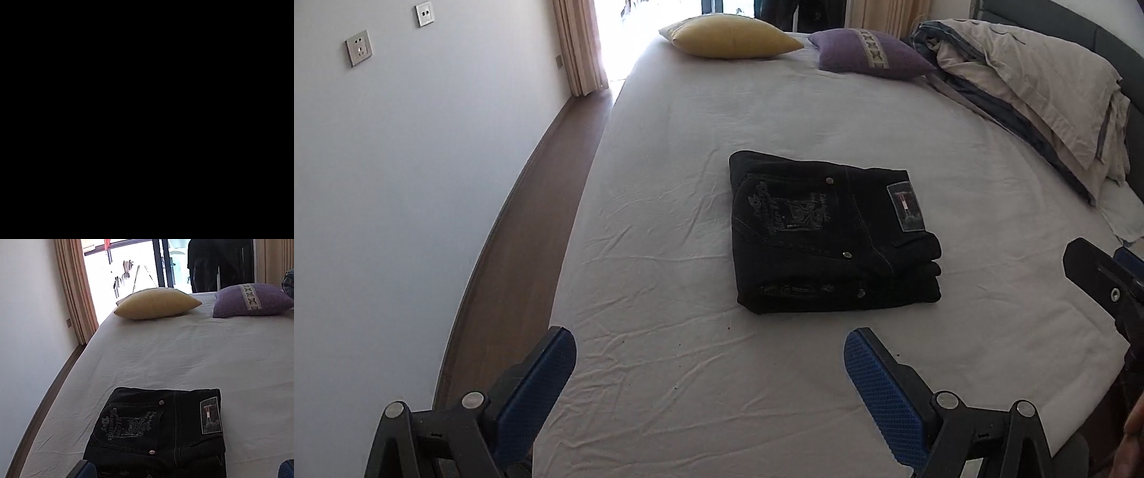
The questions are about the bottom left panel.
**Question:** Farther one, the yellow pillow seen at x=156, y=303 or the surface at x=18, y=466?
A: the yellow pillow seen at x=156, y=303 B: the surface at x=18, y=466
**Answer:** B

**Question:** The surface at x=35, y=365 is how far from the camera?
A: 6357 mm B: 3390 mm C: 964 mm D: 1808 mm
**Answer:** D

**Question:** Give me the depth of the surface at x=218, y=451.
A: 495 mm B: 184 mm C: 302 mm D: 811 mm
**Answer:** C

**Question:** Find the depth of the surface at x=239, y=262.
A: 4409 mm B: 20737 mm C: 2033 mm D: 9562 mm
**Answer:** C

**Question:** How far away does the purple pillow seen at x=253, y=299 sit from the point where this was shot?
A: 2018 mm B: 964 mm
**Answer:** B

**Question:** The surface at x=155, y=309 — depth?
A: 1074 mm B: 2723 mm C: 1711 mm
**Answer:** A

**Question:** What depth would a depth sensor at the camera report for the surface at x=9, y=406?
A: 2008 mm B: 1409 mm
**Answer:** B

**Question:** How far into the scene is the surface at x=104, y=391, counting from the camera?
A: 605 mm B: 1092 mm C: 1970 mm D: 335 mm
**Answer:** A

